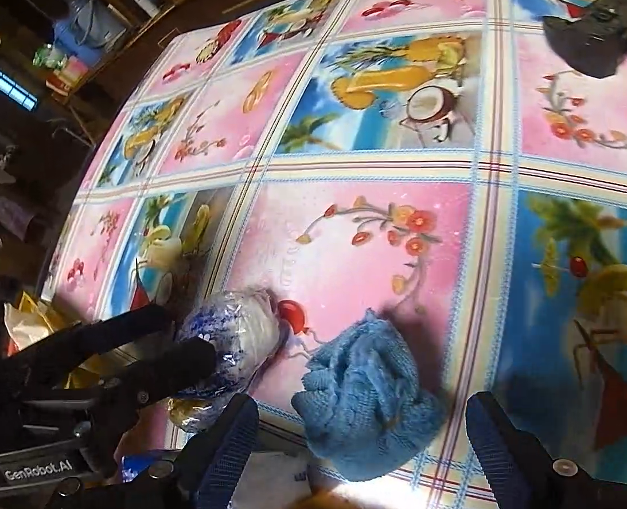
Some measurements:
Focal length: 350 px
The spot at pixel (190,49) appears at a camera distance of 0.37 meters.
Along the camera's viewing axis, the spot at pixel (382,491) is 0.09 meters out.
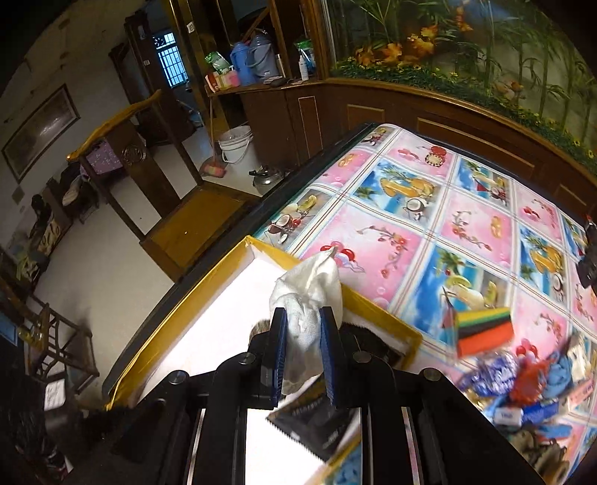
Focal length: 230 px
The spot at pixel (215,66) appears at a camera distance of 1.21 meters.
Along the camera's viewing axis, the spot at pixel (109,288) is 1.34 meters out.
